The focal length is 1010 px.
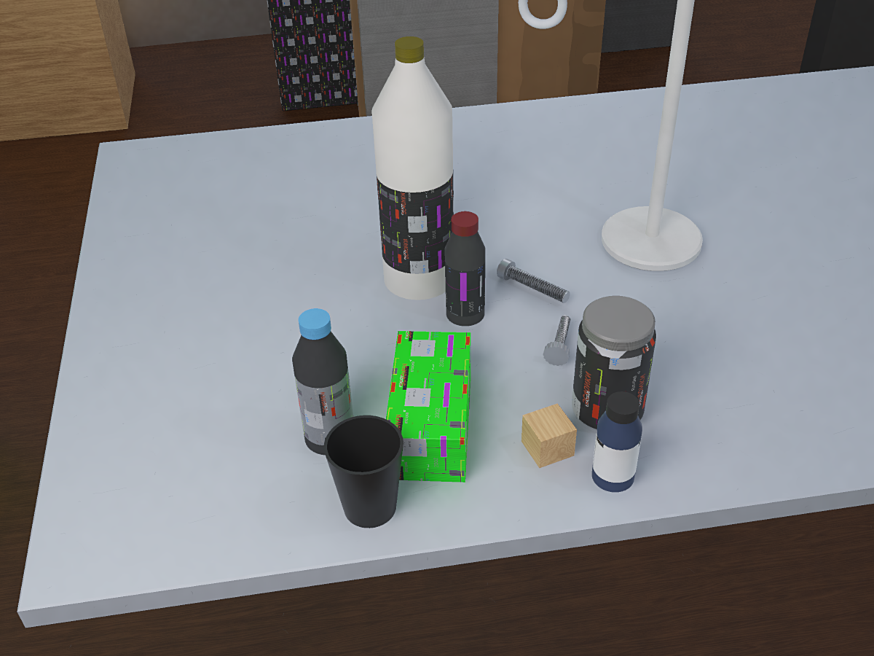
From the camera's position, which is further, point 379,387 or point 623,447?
point 379,387

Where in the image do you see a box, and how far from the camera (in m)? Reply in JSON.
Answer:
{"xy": [432, 404], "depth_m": 1.005}

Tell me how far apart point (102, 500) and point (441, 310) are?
440 mm

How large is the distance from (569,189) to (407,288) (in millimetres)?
318

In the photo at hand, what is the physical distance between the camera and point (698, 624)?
1.898 m

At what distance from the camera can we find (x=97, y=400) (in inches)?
43.69

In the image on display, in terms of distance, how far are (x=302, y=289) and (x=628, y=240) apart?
1.360 feet

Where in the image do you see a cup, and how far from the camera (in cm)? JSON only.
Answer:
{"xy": [363, 454], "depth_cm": 98.1}

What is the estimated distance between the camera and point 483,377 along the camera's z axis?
1123mm

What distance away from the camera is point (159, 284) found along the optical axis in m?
1.260

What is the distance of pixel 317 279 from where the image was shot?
126.1cm

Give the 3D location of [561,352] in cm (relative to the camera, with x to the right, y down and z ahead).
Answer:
(13.8, 2.7, 111.9)

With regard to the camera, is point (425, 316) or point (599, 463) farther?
point (425, 316)

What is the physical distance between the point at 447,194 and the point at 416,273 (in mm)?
106

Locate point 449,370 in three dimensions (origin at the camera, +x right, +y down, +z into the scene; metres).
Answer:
(0.013, 0.044, 1.041)

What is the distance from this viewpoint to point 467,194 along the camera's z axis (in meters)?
1.394

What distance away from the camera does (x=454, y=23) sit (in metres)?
2.357

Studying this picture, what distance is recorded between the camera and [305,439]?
104.7 centimetres

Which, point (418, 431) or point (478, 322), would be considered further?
point (478, 322)
